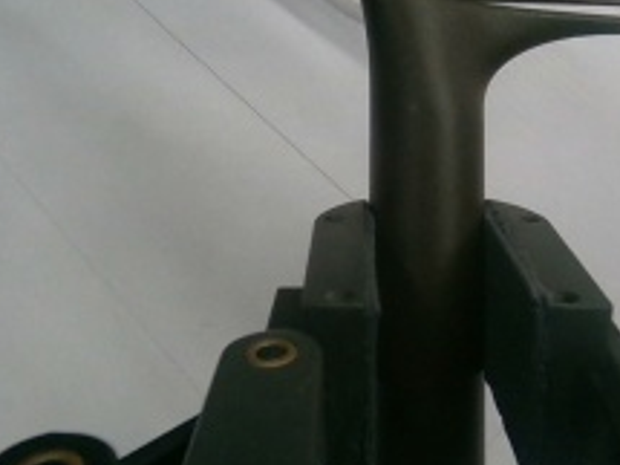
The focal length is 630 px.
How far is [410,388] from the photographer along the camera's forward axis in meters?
0.086

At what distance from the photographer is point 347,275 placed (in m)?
0.076

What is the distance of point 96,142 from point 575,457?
231 mm

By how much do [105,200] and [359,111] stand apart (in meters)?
0.113

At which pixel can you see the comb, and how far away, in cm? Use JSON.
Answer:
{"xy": [436, 96], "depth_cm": 8.3}

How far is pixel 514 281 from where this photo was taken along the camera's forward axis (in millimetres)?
77

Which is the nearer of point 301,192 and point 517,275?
point 517,275

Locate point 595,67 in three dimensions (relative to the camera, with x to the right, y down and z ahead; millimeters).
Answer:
(144, -83, 302)

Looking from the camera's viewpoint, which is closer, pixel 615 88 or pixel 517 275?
pixel 517 275

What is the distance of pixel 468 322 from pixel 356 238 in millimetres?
20

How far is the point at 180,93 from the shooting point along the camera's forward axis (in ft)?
0.910

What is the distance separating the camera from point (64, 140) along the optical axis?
0.261 m

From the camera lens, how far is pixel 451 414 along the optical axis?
87 millimetres

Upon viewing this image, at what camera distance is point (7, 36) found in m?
0.288

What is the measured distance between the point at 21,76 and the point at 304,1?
0.134 metres

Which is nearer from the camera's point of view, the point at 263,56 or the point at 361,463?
the point at 361,463

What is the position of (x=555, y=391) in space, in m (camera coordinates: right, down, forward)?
(0.028, 0.018, 0.070)

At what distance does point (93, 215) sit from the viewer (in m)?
0.244
